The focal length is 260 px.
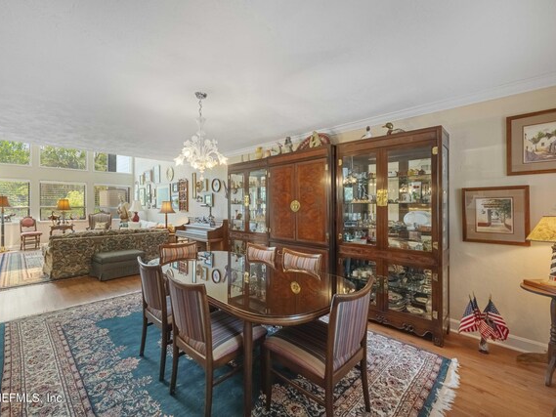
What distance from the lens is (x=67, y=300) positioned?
11.3ft

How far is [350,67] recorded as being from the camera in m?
2.18

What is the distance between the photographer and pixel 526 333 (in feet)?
8.50

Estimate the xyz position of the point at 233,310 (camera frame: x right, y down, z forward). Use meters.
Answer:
(-0.28, 0.62, 1.58)

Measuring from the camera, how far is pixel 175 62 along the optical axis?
202 cm

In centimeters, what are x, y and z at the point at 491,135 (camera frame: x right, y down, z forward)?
(215, -74, 273)

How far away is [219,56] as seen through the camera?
6.38 feet

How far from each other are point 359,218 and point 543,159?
67.5 inches

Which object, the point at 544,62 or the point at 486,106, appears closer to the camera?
the point at 544,62

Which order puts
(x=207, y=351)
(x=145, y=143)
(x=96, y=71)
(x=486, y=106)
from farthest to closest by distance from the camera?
1. (x=145, y=143)
2. (x=486, y=106)
3. (x=96, y=71)
4. (x=207, y=351)

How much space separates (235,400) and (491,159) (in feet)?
10.5

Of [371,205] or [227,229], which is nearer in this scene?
[371,205]

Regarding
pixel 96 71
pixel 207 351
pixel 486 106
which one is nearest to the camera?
pixel 207 351

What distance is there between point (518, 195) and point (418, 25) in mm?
1956

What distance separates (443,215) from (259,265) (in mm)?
1899

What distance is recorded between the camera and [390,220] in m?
2.95

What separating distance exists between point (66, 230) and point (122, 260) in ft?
17.2

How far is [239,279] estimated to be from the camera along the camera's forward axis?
2.17 meters

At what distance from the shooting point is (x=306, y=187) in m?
3.49

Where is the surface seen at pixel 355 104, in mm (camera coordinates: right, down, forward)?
(871, -1177, 2994)

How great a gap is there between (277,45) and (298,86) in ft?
2.28

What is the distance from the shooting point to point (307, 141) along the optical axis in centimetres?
380

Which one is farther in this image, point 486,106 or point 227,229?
point 227,229
